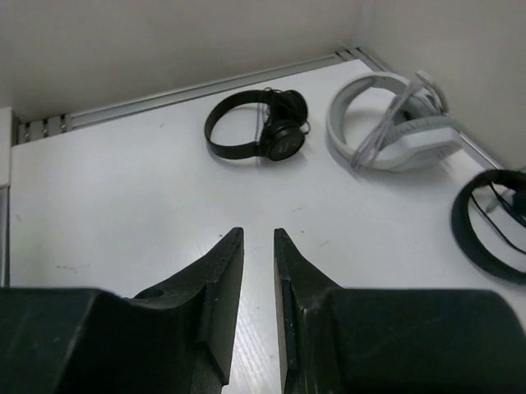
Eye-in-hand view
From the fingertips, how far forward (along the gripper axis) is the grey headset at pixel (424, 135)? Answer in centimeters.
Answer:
26.1 cm
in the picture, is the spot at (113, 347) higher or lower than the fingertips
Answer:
lower
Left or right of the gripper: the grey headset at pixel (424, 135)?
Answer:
right
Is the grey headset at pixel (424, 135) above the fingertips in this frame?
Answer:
yes
